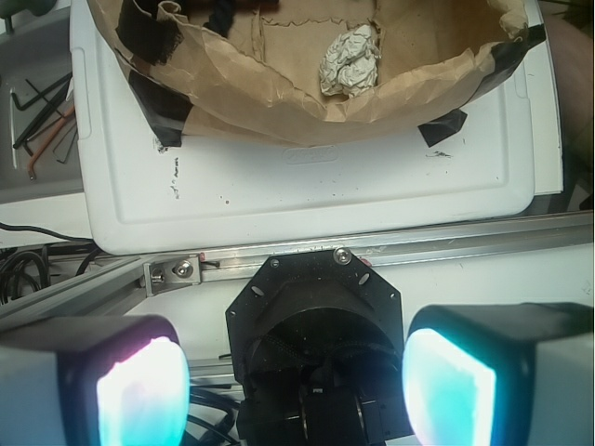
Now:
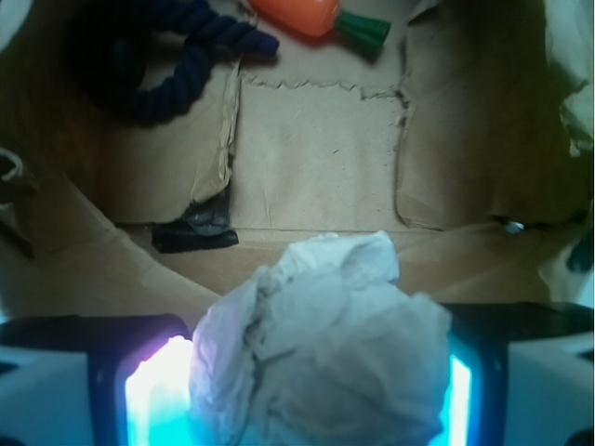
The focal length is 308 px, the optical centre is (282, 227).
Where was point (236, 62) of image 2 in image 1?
[257, 9]
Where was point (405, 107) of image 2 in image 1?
[378, 32]
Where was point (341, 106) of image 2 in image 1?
[334, 35]
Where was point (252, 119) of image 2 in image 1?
[272, 50]
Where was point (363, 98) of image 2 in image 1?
[348, 29]
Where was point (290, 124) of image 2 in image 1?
[299, 51]
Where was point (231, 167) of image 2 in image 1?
hidden
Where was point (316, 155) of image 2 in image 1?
[319, 72]
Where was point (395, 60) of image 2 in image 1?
out of view
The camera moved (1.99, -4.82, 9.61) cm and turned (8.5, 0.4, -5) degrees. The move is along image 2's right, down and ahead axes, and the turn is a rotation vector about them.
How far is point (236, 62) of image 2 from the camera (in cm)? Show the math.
In image 1: (257, 9)
Lens distortion: too large to triangulate
Estimated depth ≈ 18.8 cm
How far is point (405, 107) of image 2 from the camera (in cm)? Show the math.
In image 1: (378, 32)
Lens distortion: too large to triangulate
Estimated depth ≈ 17.9 cm
